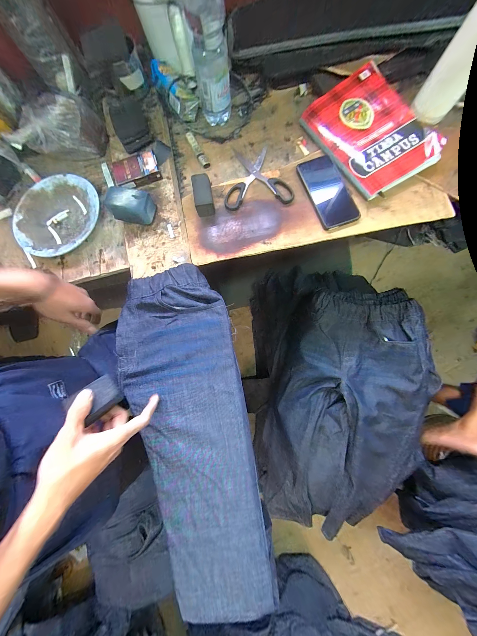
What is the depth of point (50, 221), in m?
0.452
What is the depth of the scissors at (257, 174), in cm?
46.9
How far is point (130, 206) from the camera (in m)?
0.406
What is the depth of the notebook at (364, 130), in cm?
44.8
